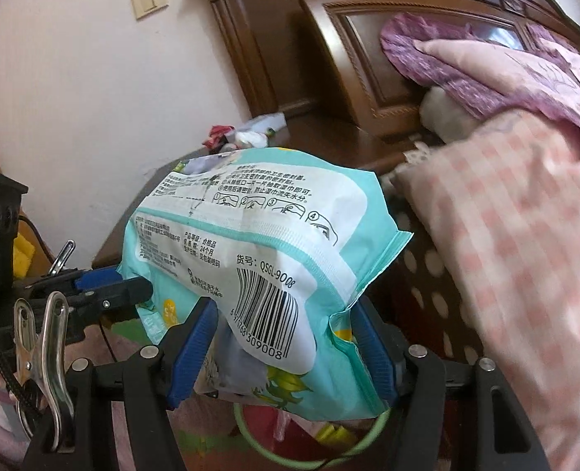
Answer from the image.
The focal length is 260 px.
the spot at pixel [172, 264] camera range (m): 0.14
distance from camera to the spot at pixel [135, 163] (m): 0.58
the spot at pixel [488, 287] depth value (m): 0.17
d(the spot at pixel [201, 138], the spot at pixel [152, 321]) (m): 0.55
